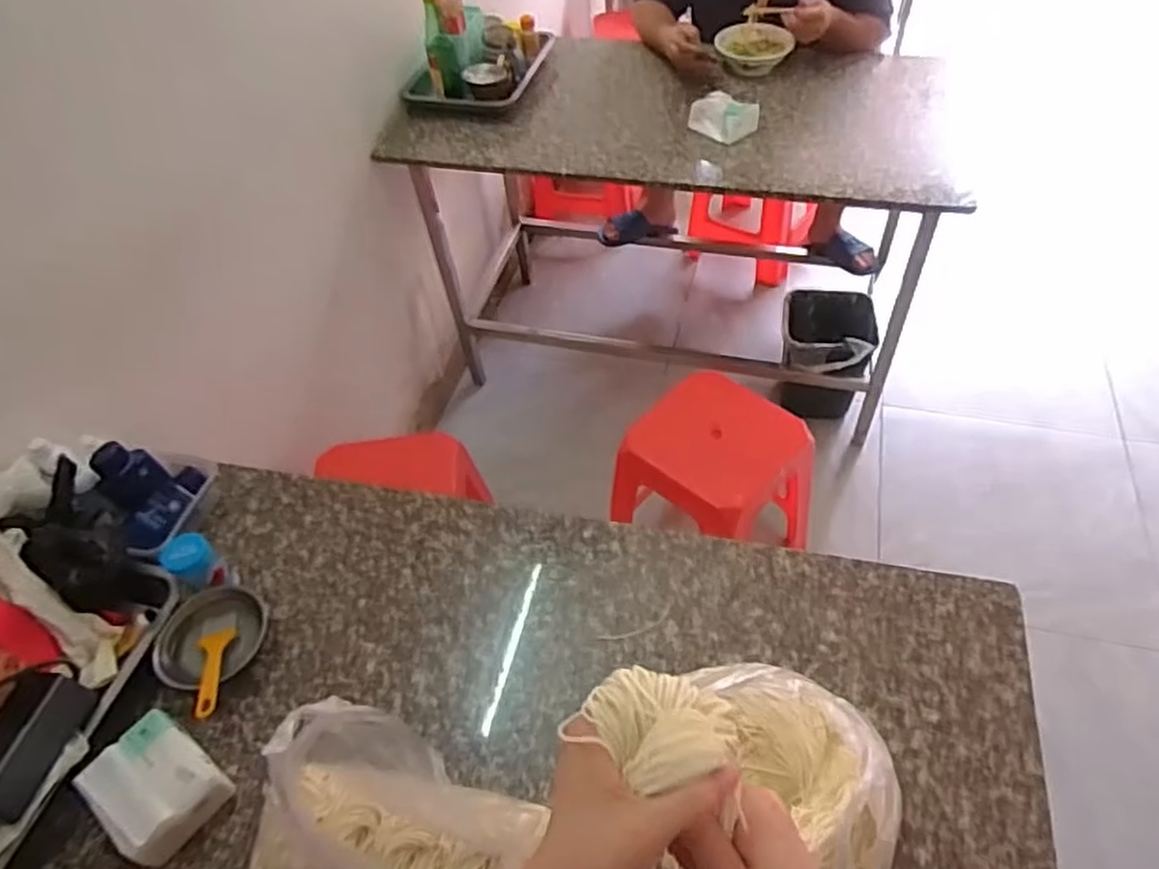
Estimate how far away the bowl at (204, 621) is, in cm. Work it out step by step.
Edge pixels: (156, 638), (265, 638)
Actual size ≈ 12.2 cm
Apparent size = 265 − 156 = 109 px
Focal length ≈ 730 px
Depth = focal length × actual size / apparent size = 730 × 12.2 / 109 = 81.7 cm
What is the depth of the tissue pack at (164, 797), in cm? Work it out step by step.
Edge pixels: (106, 834), (201, 747)
Actual size ≈ 12.6 cm
Apparent size = √((201 − 106)² + (834 − 747)²) = 129 px
Depth = focal length × actual size / apparent size = 730 × 12.6 / 129 = 71.3 cm
